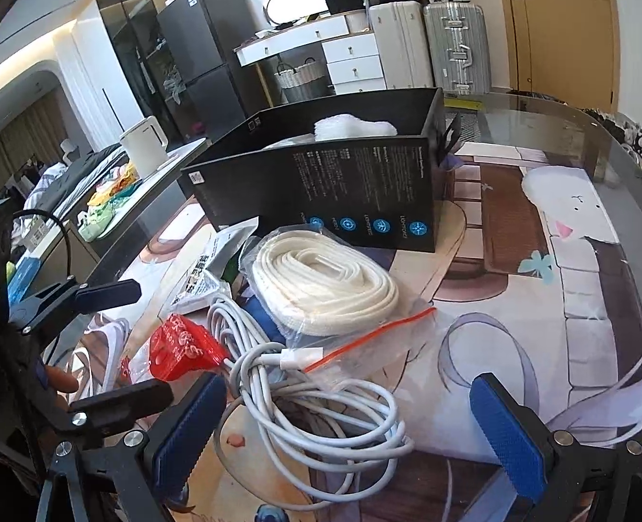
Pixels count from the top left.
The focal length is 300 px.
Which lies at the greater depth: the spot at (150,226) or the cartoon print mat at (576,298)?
the spot at (150,226)
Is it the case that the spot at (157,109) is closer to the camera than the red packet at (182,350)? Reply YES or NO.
NO
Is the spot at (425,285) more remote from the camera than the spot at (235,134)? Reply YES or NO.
NO
